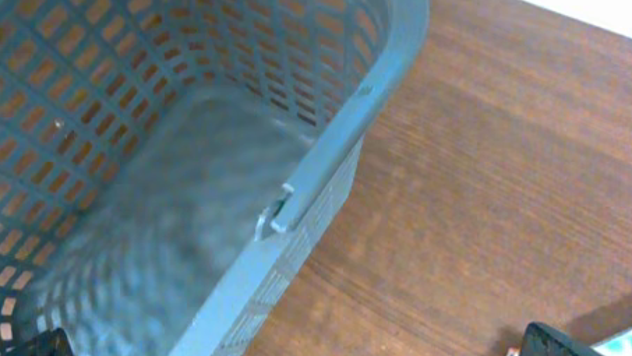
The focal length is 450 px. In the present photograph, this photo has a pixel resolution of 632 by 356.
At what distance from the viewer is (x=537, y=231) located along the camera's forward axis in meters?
0.47

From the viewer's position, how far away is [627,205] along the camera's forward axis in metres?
0.47

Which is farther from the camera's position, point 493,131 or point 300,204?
point 493,131

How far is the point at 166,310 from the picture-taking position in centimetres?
45.2

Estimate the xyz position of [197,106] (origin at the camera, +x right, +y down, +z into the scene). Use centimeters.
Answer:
(-13.9, -8.3, 52.7)

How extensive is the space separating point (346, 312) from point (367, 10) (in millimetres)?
301

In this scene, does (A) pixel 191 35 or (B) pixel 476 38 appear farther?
(B) pixel 476 38

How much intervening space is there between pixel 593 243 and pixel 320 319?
0.939ft

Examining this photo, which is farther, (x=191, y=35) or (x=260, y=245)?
(x=191, y=35)

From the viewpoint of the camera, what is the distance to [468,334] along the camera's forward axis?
0.44 meters

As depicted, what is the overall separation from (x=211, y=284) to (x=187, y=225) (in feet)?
0.23

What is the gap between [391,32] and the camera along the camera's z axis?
238 millimetres

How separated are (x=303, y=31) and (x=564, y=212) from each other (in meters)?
0.33

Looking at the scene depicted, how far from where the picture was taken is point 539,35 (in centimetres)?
55.2

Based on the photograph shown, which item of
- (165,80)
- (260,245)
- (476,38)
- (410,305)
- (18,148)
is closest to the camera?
(260,245)

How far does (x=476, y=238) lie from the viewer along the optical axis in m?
0.48

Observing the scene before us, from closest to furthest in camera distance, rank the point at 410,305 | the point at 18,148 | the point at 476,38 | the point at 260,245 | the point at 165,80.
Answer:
the point at 260,245 < the point at 18,148 < the point at 410,305 < the point at 165,80 < the point at 476,38

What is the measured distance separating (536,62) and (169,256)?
47.1 centimetres

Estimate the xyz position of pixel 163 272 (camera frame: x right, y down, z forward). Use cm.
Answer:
(-15.9, 9.9, 46.4)

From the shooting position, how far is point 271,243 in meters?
0.21

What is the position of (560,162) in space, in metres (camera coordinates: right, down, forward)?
(0.262, -0.016, 0.494)

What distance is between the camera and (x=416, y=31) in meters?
0.24

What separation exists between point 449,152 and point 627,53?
236 millimetres
